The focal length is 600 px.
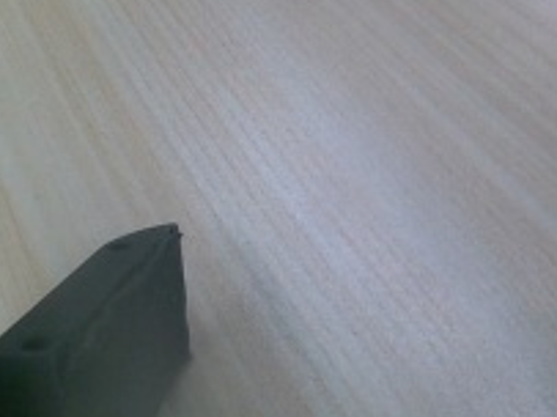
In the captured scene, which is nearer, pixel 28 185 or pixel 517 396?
pixel 517 396

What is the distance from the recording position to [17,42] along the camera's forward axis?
147mm

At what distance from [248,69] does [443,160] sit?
48 millimetres

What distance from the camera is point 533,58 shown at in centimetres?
12.7

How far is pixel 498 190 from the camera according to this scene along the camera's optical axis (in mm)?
111

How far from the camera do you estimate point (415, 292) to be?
103 mm

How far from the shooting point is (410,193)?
11.3 centimetres

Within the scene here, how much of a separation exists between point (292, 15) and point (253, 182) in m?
0.05

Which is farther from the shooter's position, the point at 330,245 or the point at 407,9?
the point at 407,9

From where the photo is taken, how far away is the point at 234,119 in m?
0.13

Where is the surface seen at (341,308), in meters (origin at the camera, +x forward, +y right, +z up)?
(0.104, 0.011, -0.018)

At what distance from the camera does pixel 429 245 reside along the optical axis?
0.352 ft

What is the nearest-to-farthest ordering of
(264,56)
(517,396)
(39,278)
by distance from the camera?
(517,396) < (39,278) < (264,56)

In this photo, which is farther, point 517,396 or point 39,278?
point 39,278

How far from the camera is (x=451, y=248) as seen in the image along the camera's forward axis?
0.349 ft

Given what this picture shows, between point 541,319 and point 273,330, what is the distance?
4.6cm

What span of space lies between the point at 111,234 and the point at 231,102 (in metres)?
0.04

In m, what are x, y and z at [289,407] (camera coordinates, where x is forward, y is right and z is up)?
(0.096, 0.002, -0.032)

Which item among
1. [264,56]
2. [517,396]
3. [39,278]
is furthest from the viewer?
[264,56]

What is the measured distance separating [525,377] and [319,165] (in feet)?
0.18

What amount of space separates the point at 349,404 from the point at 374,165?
0.05 metres

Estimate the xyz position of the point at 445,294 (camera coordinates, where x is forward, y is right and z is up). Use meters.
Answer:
(0.102, 0.030, -0.015)

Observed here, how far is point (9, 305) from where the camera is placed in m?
0.11
